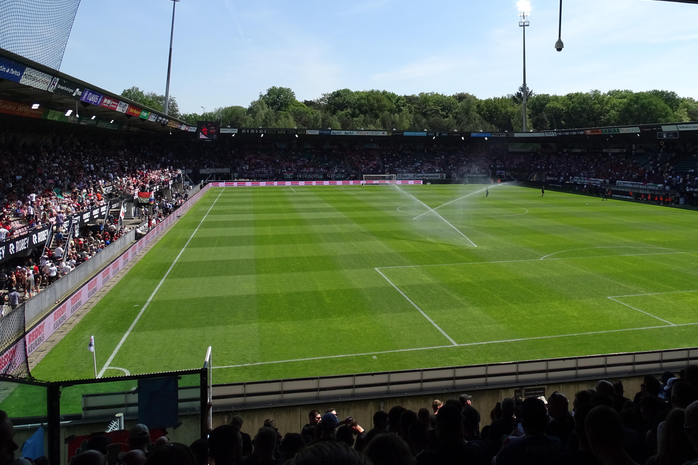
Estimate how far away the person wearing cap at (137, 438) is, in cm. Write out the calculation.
Edges: (143, 424), (143, 453)
True size ≈ 26.6 cm
Size in pixels = 453 − 424 = 29 px
Focal length ≈ 540 px
Distance = focal length × true size / size in pixels = 540 × 26.6 / 29 = 495.3 cm
